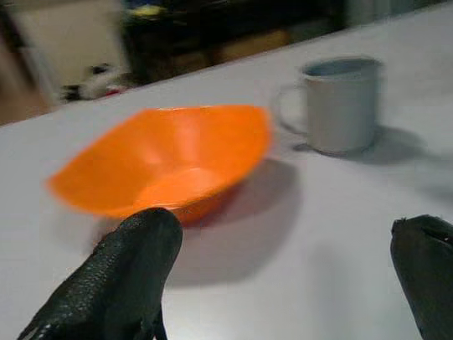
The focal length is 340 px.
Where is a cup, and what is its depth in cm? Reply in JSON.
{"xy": [329, 83], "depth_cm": 30.6}
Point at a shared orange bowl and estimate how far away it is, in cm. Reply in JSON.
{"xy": [178, 160], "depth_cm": 35.7}
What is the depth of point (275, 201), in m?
0.30
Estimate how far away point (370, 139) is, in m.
0.34
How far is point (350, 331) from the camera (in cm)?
18.9
